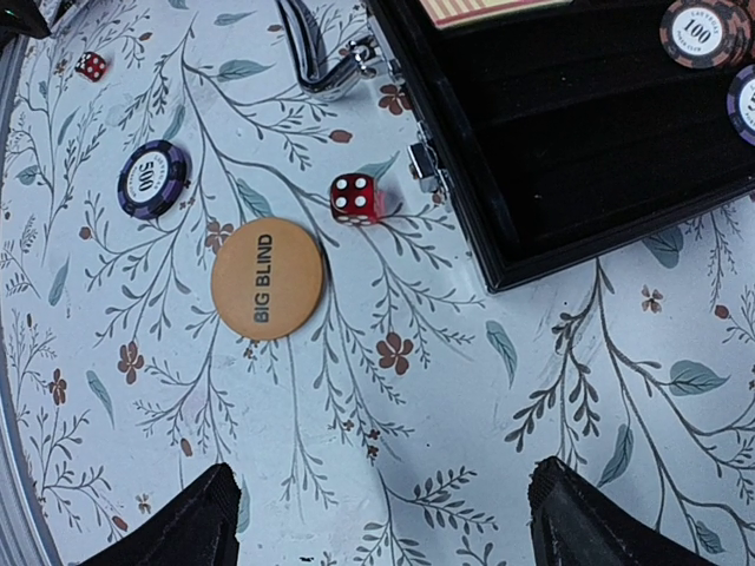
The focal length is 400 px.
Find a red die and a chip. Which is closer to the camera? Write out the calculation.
Red die: pixel (352, 191), depth ≈ 14.0 cm
Chip: pixel (156, 173), depth ≈ 16.5 cm
Compare the depths: 14.0 < 16.5
Answer: red die
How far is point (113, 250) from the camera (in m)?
0.171
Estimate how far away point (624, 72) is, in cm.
13.9
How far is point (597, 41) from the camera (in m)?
0.140
